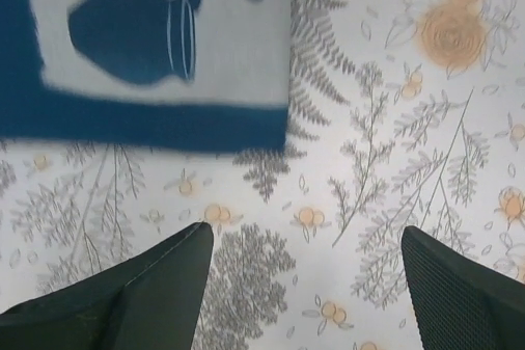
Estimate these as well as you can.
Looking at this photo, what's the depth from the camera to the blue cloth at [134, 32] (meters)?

Approximately 0.264 m.

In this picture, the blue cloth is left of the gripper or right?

Hmm, left.

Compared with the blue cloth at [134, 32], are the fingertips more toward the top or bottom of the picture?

The fingertips are nearer the bottom of the picture than the blue cloth at [134, 32].

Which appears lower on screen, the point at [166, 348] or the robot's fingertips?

The point at [166, 348] is lower in the picture.

